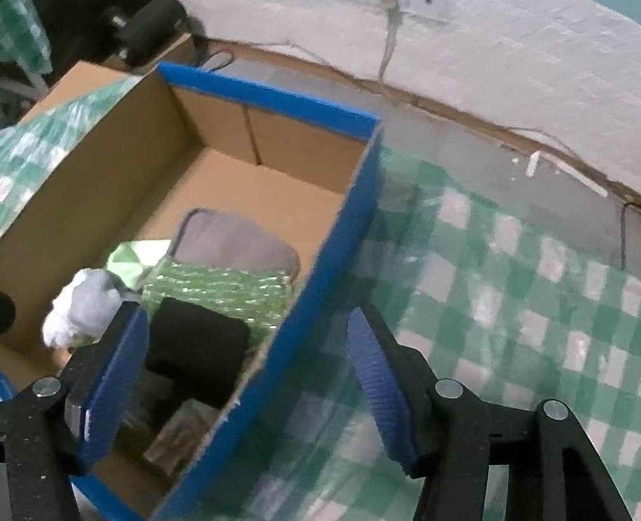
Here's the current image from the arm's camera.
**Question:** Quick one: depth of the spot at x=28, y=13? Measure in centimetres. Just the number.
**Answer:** 43.9

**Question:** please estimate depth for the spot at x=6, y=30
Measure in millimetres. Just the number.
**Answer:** 443

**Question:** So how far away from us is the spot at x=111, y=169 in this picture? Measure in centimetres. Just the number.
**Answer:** 32.2

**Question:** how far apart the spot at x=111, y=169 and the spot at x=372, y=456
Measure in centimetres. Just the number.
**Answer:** 33.5

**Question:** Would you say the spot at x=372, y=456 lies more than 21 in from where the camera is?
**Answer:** No.

